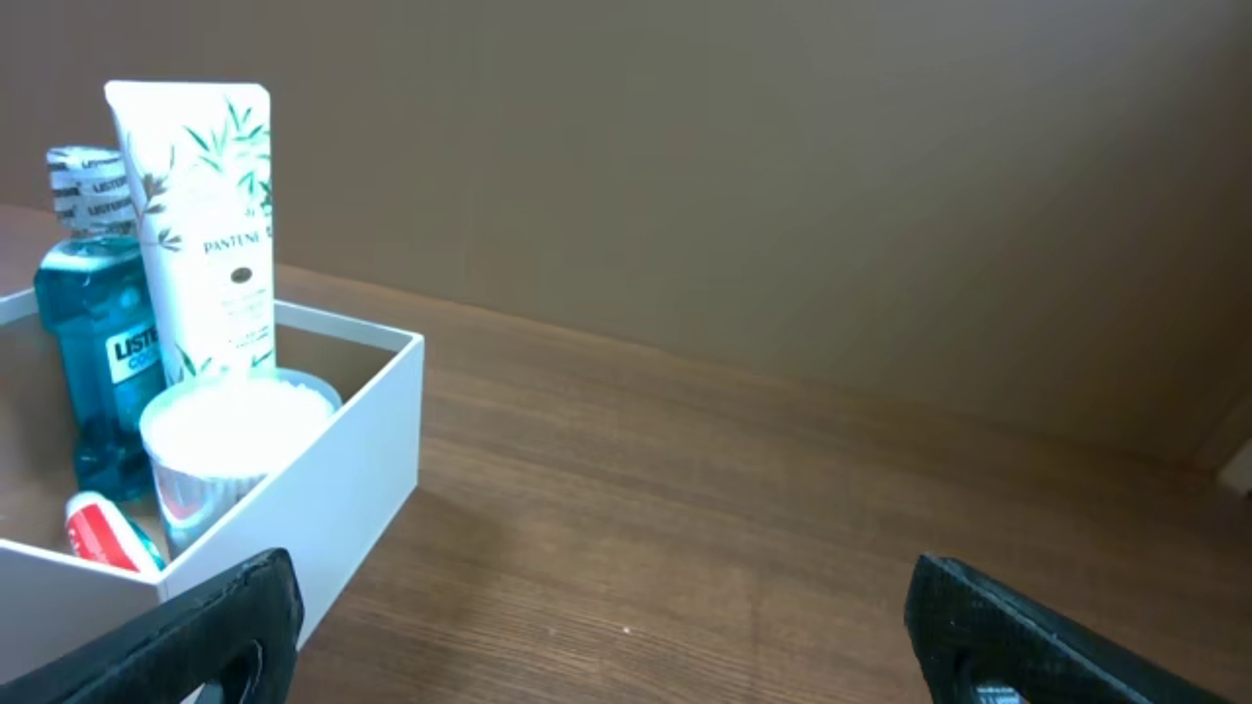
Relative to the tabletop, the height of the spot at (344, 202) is 7.8 cm.
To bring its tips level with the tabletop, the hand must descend 18.8 cm.
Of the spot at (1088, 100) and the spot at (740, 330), the spot at (740, 330) is lower.
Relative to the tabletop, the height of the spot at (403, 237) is 5.6 cm.
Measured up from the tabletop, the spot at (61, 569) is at 10.0 cm.
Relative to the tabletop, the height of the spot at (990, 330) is 9.0 cm.
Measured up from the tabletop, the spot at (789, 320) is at 5.7 cm.
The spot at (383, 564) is 0.0 cm above the tabletop.
